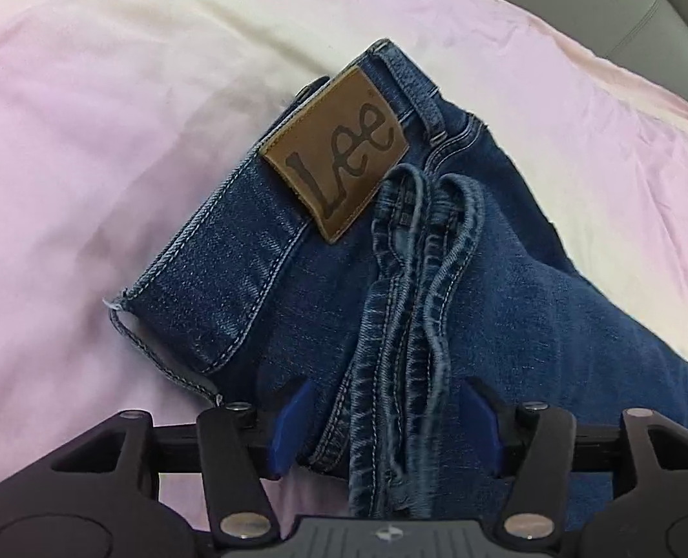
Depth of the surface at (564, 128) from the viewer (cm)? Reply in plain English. The picture puts the surface at (564, 128) at a depth of 50.0 cm.
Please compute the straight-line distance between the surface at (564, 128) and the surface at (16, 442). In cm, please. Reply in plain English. From the surface at (564, 128) to the surface at (16, 442) it is 57.0 cm.
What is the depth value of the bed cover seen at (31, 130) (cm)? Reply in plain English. The distance between the camera and the bed cover seen at (31, 130) comes out to 16.8 cm.
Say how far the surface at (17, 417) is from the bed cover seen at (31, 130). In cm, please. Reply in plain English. The distance of the surface at (17, 417) from the bed cover seen at (31, 130) is about 11.7 cm.
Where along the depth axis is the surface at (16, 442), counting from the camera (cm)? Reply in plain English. From the lens, the surface at (16, 442) is about 12.5 cm away.
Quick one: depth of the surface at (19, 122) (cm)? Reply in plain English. The estimated depth of the surface at (19, 122) from the camera is 16.5 cm.
